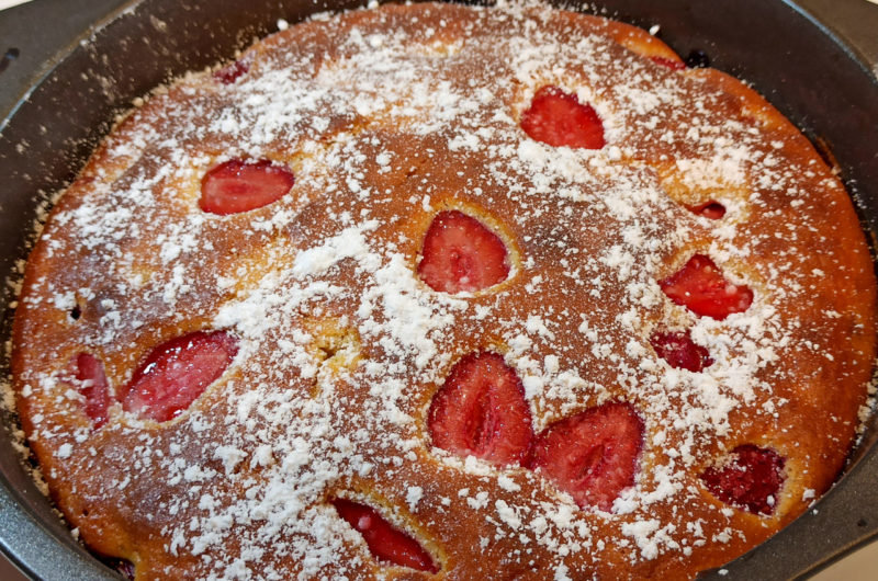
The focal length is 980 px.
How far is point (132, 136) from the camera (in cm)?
31.9
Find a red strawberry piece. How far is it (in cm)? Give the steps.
Position in the image: (178, 374)
Opposite edges: (125, 410), (232, 335)
Apparent span = √((232 − 125)² + (410 − 335)²) = 131 px
Actual span ≈ 3.6 cm
Distance = focal length × actual span ÷ apparent span = 980 × 3.6 ÷ 131 = 26.9 cm
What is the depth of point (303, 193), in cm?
29.3
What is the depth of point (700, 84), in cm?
32.2
